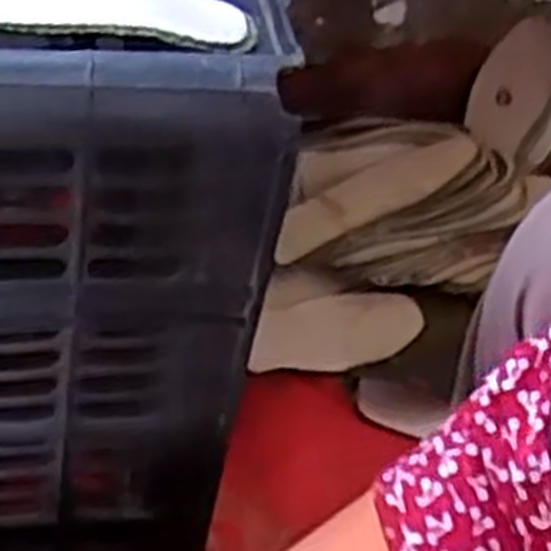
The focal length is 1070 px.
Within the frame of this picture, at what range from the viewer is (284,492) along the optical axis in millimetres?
890

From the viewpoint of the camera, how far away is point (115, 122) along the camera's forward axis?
41.7 cm

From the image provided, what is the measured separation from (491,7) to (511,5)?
20mm

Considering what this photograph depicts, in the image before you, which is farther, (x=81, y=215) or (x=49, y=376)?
(x=49, y=376)

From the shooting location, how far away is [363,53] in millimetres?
1017

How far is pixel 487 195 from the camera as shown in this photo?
0.982 meters

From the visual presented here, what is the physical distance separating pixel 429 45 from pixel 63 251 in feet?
2.109

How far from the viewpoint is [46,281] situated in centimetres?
48.6

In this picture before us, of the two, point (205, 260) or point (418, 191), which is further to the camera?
point (418, 191)

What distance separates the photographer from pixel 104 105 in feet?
1.339

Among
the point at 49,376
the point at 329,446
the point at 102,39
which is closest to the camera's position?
the point at 102,39

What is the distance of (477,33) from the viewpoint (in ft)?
3.396

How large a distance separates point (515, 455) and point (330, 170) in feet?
2.219

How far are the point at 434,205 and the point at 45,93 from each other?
0.620 metres

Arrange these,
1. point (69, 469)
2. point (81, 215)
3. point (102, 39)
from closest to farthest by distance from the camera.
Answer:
point (102, 39) < point (81, 215) < point (69, 469)

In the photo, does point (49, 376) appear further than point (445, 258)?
No

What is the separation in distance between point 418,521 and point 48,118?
19.9cm

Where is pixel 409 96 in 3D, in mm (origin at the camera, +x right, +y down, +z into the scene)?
(135, -180, 1076)

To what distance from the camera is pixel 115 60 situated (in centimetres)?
41.0

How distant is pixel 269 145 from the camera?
438 millimetres

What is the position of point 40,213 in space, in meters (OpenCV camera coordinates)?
(-0.100, -0.026, 0.454)

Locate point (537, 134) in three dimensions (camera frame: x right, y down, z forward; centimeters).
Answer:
(25.3, -13.8, 105.1)

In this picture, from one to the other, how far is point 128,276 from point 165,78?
12.0 cm
